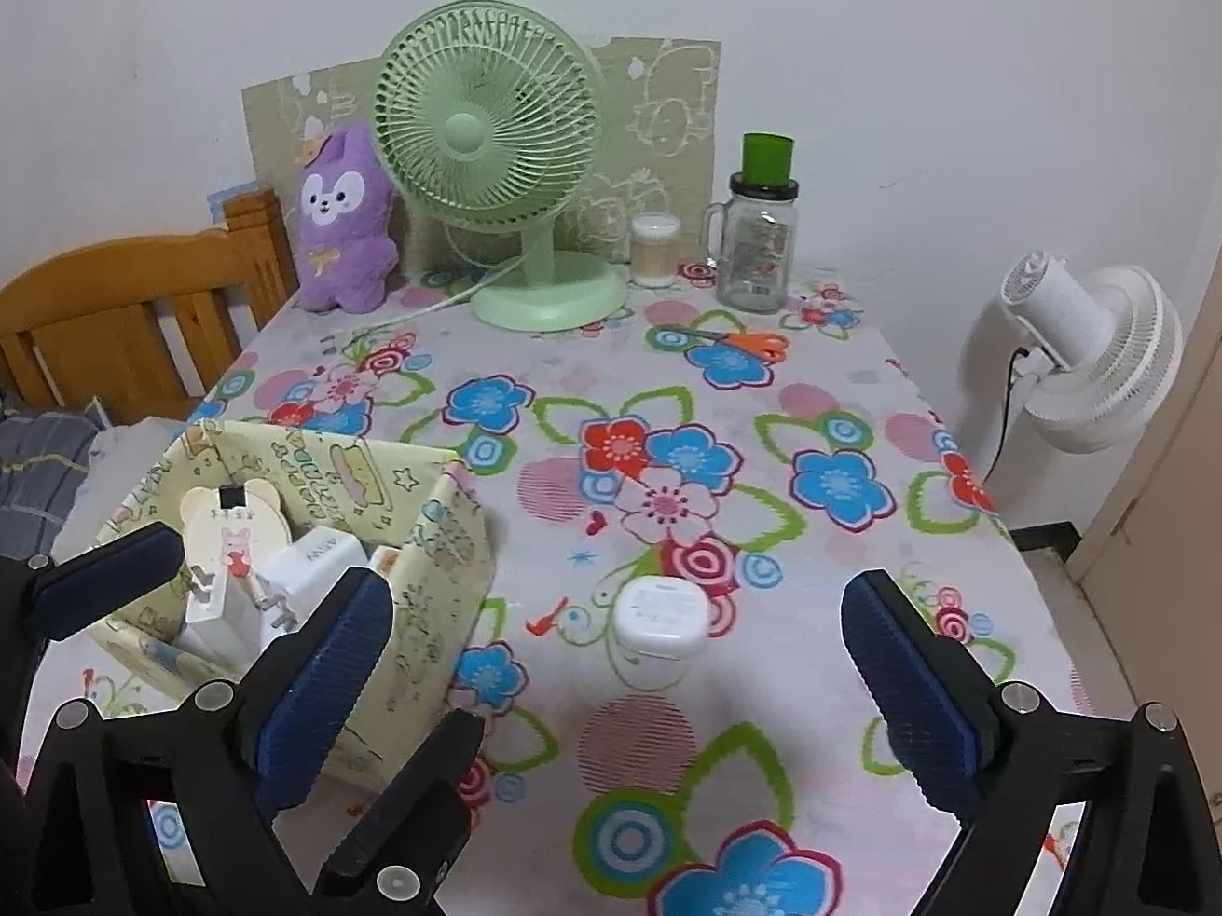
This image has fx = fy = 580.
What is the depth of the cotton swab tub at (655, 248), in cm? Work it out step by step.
True span ≈ 8.4 cm
Opposite edges: (655, 213), (655, 286)
Span in the image = 286 - 213 = 73 px
Depth = focal length × true span / span in the image = 580 × 8.4 / 73 = 66.7 cm
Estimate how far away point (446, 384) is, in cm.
49.6
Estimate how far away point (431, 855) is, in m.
0.07
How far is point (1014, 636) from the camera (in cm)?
27.6
